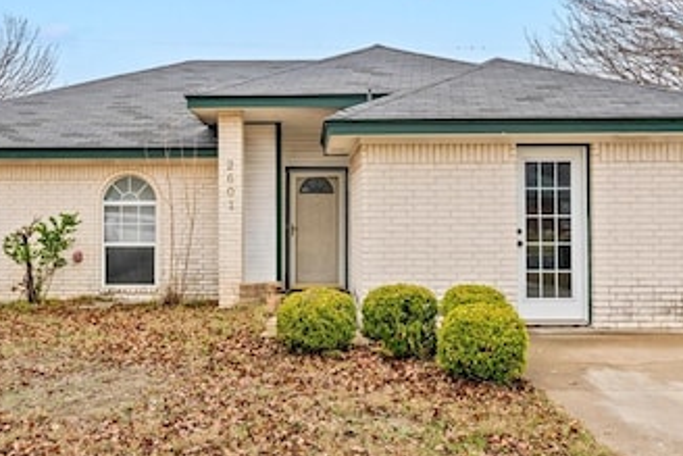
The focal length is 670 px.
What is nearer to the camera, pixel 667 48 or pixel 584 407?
pixel 584 407

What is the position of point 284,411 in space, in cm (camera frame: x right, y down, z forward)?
(-46, 144, 528)

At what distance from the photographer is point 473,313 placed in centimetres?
619

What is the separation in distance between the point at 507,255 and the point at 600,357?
206 centimetres

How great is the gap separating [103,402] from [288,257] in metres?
7.11

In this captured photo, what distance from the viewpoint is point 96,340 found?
27.2 feet

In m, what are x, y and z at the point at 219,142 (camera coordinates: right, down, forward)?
(-2.03, -1.41, 10.94)

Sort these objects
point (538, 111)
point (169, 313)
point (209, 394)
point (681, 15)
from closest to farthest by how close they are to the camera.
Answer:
point (209, 394), point (538, 111), point (169, 313), point (681, 15)

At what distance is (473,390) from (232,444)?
2.31 metres

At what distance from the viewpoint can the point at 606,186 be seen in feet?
29.8

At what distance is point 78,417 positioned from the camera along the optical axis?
16.9 feet

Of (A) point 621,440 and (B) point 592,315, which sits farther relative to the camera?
(B) point 592,315

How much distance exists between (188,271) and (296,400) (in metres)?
6.87

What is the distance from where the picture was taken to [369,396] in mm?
5711

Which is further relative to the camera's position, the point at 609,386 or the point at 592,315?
the point at 592,315

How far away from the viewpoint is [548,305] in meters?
9.22

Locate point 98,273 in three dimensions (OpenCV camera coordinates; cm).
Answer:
(-439, 83, 1187)

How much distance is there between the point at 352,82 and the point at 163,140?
3535mm

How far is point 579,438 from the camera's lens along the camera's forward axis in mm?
4749

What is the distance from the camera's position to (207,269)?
39.4 feet

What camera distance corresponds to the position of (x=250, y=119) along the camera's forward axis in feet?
37.6

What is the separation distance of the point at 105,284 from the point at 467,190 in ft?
22.2

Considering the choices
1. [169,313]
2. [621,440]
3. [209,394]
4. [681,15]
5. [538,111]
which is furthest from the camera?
[681,15]
